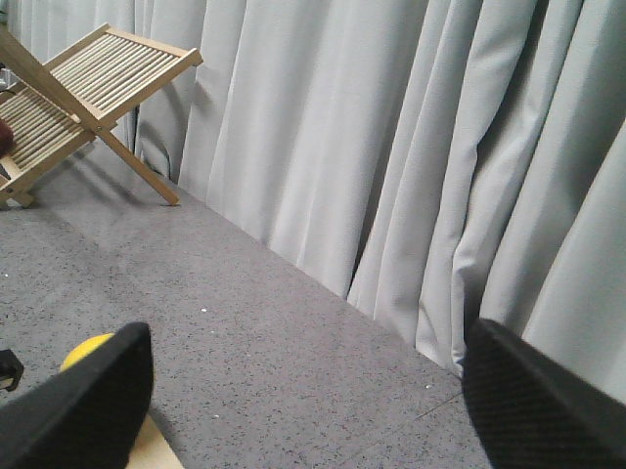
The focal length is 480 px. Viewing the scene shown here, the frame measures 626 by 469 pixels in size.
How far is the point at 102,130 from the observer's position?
73.6 centimetres

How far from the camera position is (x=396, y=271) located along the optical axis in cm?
58.8

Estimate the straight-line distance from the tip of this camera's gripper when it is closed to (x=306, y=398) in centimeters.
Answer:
36.9

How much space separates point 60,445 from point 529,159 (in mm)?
464

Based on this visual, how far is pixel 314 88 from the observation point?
72.9 centimetres

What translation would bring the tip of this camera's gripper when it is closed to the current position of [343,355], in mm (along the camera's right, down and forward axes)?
(30, 116, 423)

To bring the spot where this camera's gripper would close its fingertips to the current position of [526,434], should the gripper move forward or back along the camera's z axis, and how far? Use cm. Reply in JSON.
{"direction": "back", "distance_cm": 2.9}

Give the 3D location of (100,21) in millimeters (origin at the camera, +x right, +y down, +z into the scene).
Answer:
(-497, -467, 1110)

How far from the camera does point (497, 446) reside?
0.328ft

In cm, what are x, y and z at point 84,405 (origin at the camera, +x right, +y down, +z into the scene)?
(-3.9, 3.0, 8.0)

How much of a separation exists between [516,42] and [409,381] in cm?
36.4

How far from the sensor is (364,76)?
0.610m

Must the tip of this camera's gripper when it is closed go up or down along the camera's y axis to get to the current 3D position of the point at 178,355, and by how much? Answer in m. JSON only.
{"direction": "down", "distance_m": 0.099}

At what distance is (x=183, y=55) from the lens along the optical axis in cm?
80.4

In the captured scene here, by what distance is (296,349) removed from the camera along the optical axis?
1.744 feet

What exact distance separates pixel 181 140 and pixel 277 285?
43.8 cm

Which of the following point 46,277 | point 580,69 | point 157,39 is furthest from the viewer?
point 157,39

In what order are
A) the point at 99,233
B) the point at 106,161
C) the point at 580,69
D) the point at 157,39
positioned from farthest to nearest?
1. the point at 106,161
2. the point at 157,39
3. the point at 99,233
4. the point at 580,69

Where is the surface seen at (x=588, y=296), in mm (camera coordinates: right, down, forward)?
(250, 66, 444)

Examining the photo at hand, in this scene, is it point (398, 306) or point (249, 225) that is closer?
point (398, 306)

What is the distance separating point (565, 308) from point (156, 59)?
2.423 feet

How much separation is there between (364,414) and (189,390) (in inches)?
6.47

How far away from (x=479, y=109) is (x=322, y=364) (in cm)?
31.1

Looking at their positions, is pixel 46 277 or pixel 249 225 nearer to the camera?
pixel 46 277

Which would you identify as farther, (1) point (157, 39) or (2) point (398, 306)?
(1) point (157, 39)

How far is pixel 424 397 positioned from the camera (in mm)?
500

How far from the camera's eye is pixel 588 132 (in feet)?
1.410
